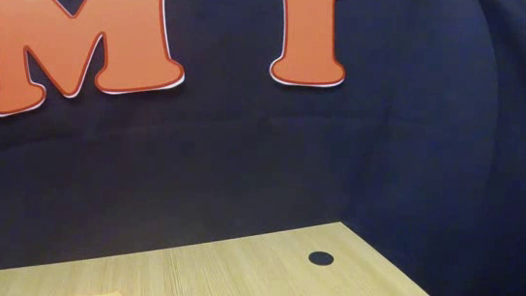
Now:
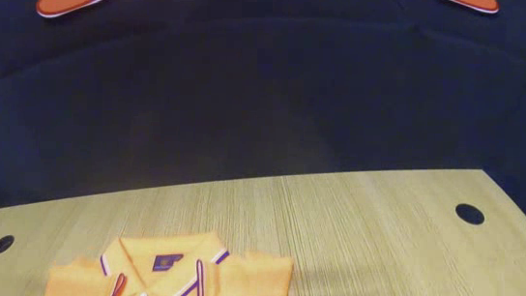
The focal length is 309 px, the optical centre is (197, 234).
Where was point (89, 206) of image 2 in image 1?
[19, 274]
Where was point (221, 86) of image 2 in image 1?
[119, 180]
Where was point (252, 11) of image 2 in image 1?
[142, 122]
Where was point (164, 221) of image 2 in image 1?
[81, 285]
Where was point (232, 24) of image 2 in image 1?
[127, 133]
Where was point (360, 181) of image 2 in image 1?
[230, 245]
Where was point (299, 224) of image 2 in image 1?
[180, 281]
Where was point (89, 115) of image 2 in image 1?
[21, 200]
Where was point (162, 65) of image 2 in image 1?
[76, 164]
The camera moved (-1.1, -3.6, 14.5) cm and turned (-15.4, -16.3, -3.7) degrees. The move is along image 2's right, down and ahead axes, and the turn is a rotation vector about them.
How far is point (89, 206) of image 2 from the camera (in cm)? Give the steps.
Match in image 1: (19, 274)
Lens distortion: too large to triangulate
Depth by eye: about 53.7 cm
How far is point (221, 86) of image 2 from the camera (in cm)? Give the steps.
Match in image 1: (119, 180)
Lens distortion: too large to triangulate
Depth by eye: about 37.5 cm
